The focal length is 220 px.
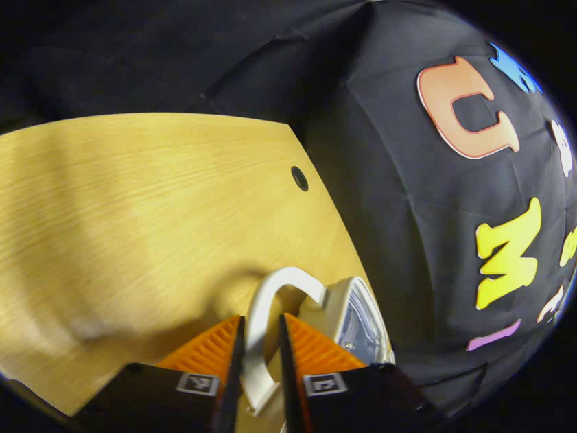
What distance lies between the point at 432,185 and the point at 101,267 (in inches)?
21.55

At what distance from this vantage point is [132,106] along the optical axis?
0.328m

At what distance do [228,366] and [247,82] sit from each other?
54.9cm

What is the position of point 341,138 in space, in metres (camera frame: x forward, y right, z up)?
(0.434, 0.117, 0.191)

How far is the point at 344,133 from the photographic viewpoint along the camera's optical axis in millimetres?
427

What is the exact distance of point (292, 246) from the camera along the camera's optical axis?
270mm

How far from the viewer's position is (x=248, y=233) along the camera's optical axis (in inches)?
8.29

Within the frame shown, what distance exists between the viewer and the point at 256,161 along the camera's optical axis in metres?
0.278

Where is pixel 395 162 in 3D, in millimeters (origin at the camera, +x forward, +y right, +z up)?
(417, 232, 132)

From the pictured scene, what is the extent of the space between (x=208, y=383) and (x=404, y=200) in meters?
0.499

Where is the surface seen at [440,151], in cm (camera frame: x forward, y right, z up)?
(37.2, 33.4, 16.3)

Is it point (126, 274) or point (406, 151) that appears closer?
point (126, 274)

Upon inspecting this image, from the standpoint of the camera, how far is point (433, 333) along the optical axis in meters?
0.548

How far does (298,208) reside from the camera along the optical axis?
32.2cm

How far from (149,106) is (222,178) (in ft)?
1.241

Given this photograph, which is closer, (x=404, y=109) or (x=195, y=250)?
(x=195, y=250)

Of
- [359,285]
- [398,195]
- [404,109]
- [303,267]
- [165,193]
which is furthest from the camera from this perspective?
[398,195]

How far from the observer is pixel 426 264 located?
0.477 meters

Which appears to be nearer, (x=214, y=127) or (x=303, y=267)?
(x=214, y=127)

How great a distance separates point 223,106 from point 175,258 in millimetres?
478

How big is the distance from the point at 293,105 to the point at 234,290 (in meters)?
0.446

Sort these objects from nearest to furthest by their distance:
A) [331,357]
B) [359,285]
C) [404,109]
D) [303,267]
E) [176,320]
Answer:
[331,357]
[176,320]
[359,285]
[303,267]
[404,109]

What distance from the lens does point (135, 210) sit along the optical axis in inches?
4.77
